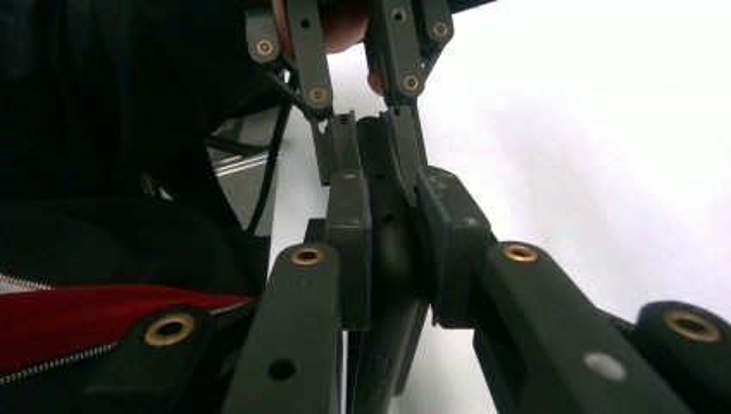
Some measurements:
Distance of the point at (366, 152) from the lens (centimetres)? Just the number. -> 12.3
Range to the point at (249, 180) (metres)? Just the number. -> 1.270
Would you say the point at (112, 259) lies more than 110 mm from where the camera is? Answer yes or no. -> Yes.
